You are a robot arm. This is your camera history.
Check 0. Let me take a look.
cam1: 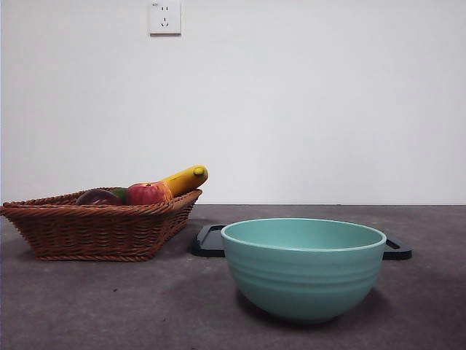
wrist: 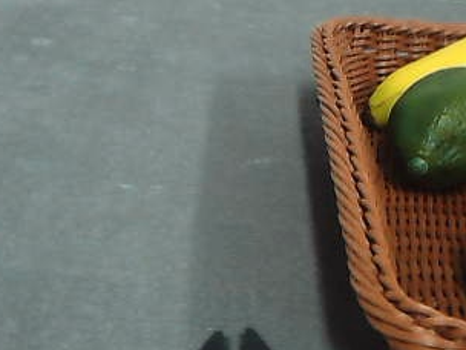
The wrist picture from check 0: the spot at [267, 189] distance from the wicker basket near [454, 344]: 18.1 cm
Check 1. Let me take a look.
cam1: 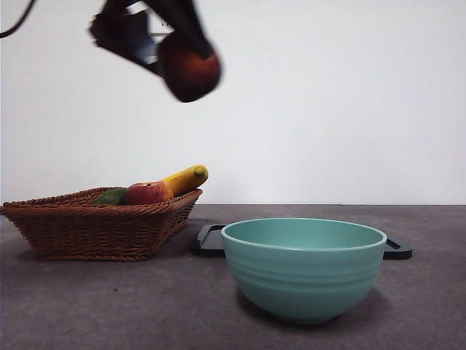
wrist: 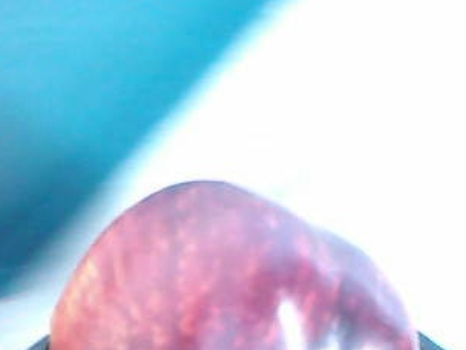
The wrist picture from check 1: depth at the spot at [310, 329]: 9.9 cm
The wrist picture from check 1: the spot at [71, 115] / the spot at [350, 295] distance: 25.7 cm
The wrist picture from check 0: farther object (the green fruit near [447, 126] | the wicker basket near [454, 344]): the green fruit
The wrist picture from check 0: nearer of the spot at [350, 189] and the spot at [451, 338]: the spot at [451, 338]
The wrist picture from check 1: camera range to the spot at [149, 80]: 35.4 cm
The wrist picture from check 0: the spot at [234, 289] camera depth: 31.0 cm
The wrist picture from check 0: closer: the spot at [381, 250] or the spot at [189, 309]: the spot at [381, 250]
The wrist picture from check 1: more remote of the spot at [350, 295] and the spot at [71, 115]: the spot at [71, 115]
